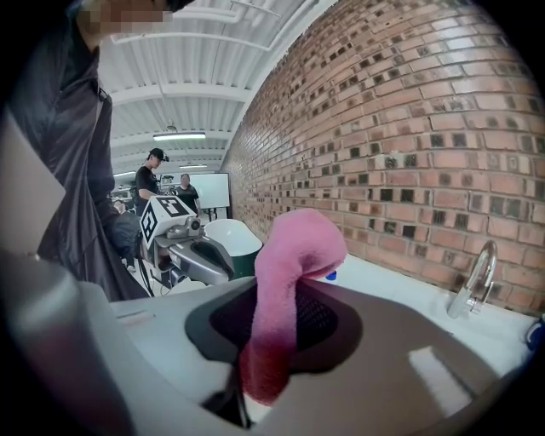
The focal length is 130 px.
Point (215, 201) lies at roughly 312.8 cm from the camera.
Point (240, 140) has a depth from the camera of 205.7 cm.
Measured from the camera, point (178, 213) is 19.3 cm away.
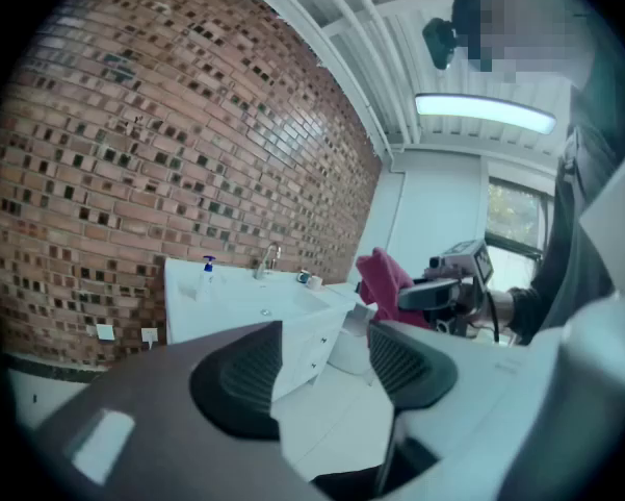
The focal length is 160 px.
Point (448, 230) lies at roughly 141.9 cm from the camera.
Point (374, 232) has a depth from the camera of 193.8 cm.
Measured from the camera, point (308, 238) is 127.2 cm away.
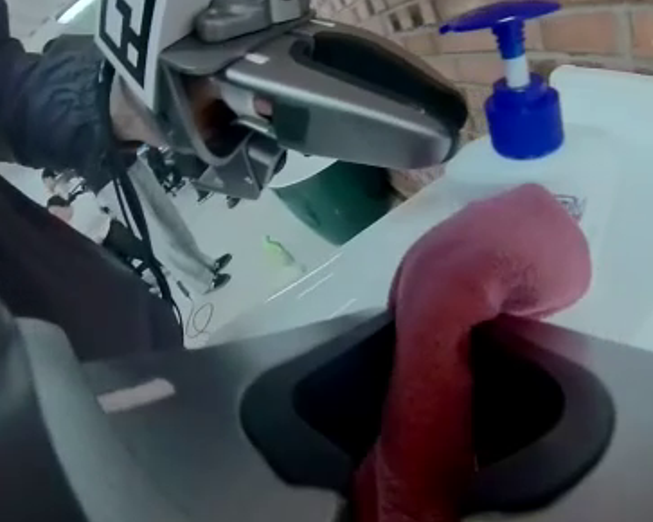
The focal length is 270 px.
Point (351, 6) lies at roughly 56.6 cm from the camera.
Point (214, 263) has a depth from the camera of 235.1 cm.
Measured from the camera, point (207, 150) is 12.5 cm away.
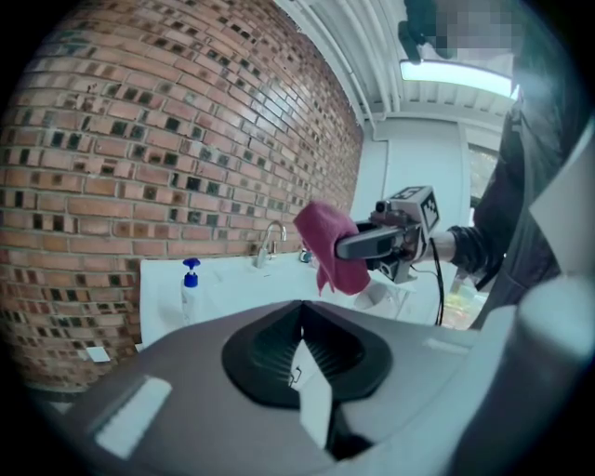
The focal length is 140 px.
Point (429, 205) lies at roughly 15.7 cm from the camera.
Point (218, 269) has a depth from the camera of 54.2 cm.
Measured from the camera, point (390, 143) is 151.0 cm away.
